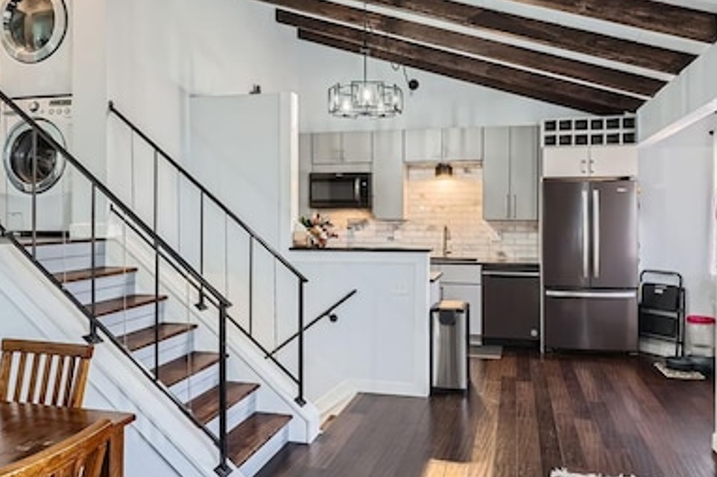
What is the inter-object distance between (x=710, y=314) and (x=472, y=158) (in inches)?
119

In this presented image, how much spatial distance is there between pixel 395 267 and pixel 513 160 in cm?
263

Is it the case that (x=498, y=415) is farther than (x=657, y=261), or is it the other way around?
(x=657, y=261)

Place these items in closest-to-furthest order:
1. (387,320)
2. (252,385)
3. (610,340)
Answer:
(252,385) → (387,320) → (610,340)

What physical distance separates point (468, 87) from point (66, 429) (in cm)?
609

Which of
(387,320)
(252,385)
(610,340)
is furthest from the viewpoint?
(610,340)

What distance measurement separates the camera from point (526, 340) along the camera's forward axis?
6.50 metres

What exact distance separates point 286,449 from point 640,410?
2667mm

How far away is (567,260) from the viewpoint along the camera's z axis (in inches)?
246

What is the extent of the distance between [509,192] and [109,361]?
4.92 metres

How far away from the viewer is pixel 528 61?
5201mm

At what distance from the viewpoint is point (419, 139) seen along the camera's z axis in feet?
22.8

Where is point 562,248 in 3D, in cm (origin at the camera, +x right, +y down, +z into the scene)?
(218, 11, 625)

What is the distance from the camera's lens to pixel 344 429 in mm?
4101

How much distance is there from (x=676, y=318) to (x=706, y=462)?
110 inches

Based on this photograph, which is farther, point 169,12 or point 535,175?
point 535,175

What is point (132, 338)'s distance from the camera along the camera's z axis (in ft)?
11.5

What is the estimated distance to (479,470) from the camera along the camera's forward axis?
11.1 feet

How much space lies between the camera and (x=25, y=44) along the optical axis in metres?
4.43

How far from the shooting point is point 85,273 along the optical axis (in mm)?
3693

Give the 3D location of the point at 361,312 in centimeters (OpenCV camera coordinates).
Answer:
(3, 61, 494)

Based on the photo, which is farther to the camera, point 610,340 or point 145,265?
point 610,340

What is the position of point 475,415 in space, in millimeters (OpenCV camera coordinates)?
(857, 1285, 4310)
